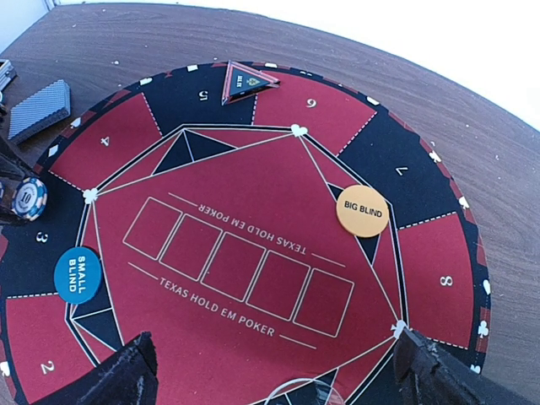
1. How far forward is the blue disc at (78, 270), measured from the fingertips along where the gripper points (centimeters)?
9.1
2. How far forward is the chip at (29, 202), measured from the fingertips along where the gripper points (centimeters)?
10.5
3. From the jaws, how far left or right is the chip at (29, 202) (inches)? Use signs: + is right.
-8.4
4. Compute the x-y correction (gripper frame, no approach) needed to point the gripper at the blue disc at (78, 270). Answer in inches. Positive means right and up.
[-6.4, -1.7]
